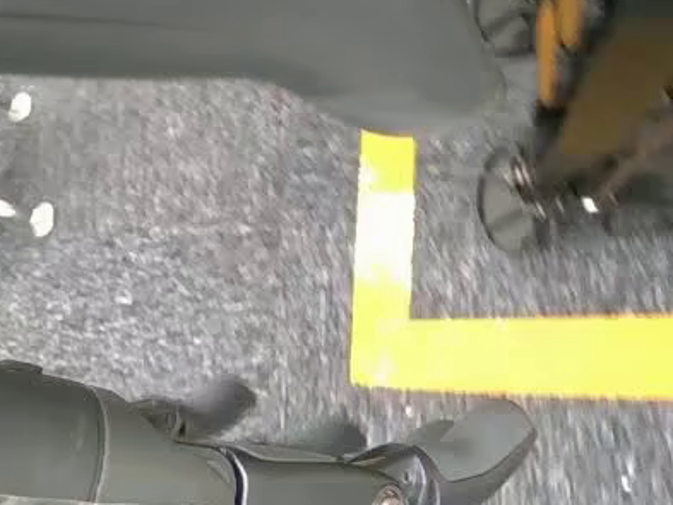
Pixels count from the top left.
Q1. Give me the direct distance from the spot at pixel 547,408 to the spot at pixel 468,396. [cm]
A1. 7.5

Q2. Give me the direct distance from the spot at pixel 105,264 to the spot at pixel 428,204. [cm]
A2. 48.1

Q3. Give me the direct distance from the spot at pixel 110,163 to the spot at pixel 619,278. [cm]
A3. 71.0

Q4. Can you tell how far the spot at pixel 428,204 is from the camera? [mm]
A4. 757

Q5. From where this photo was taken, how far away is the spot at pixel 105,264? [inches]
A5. 39.4

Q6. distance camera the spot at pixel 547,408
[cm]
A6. 65.5

